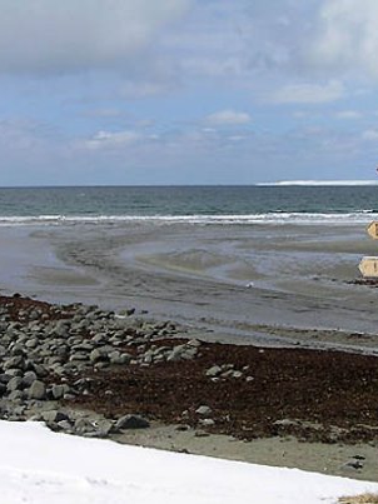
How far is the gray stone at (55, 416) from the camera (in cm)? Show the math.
Edge pixels: (40, 418), (68, 414)
Actual size: about 33.7 cm
Size in pixels = sqrt((68 - 40)^2 + (418 - 414)^2) = 28 px
Focal length: about 830 px
Depth = focal length * actual size / size in pixels = 830 * 33.7 / 28 = 999.0 cm
